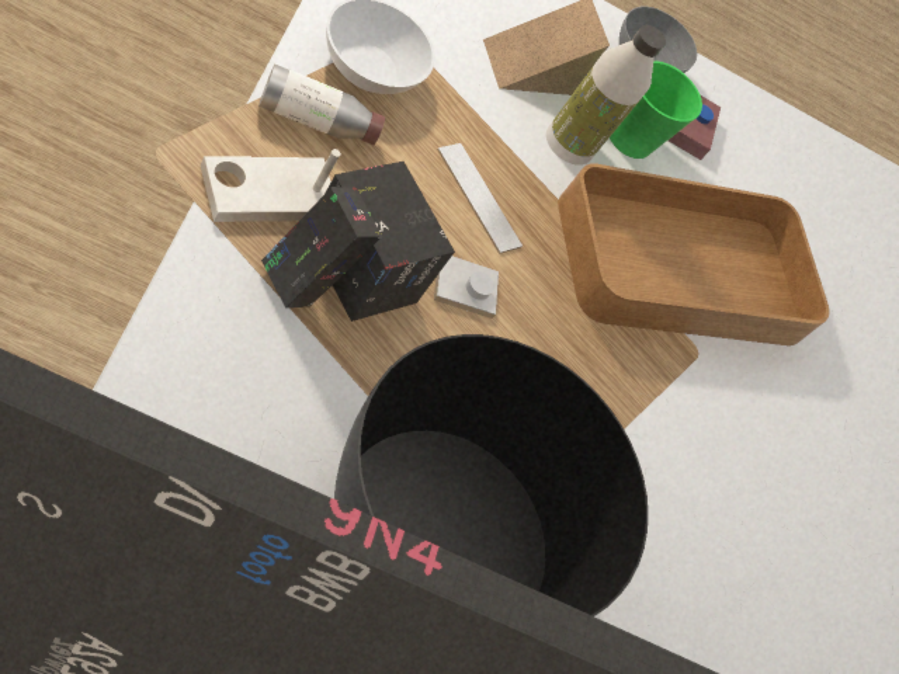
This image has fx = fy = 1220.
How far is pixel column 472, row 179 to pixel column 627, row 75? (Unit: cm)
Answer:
18.5 centimetres
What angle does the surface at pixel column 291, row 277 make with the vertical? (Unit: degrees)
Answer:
19 degrees
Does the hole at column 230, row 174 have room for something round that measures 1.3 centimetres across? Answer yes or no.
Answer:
yes
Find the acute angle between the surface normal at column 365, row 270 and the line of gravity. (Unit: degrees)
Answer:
90 degrees
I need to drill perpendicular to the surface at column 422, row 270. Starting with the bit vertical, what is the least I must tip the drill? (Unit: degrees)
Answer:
90 degrees
